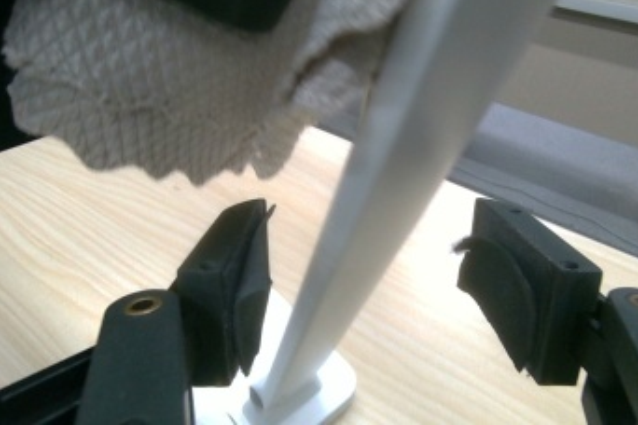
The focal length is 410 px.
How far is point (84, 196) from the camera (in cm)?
38.7
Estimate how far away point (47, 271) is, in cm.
31.3
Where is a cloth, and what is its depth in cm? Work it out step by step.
Pixel: (170, 94)
Opposite edges: (13, 81), (368, 81)
Size in pixels = 368 - 13 = 355 px
Real size: about 5.2 cm
Depth = focal length * real size / size in pixels = 410 * 5.2 / 355 = 6.0 cm
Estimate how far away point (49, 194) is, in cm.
38.3
